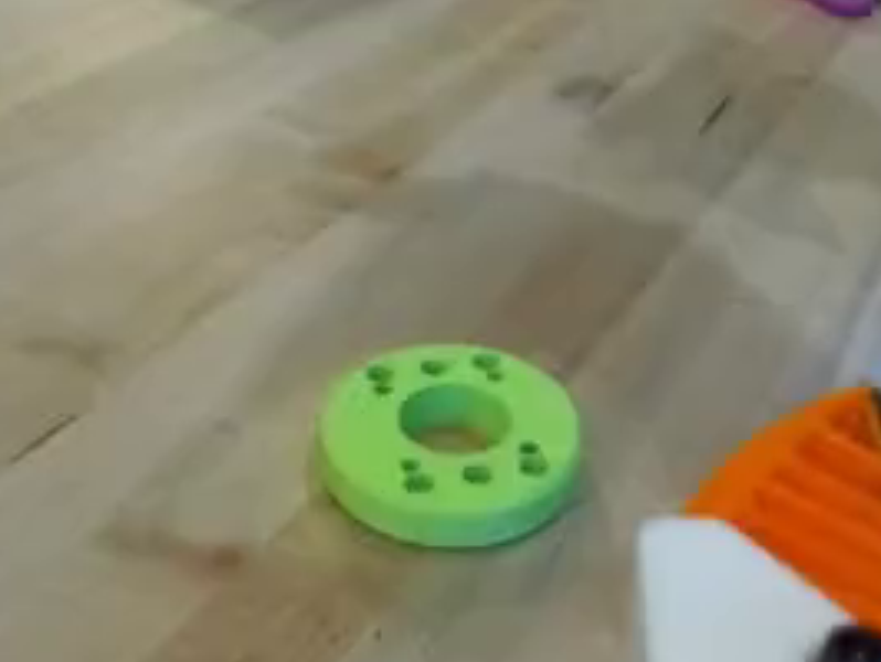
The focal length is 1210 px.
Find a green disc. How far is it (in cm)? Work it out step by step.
Position in the image: (448, 422)
Edge pixels: (319, 446), (577, 446)
Apparent span = 577 − 319 = 258 px
Real span ≈ 8.5 cm
Distance from the camera = focal length × real span / apparent span = 1210 × 8.5 / 258 = 39.9 cm
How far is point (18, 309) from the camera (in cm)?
46.1
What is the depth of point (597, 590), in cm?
38.3
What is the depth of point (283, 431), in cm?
42.3
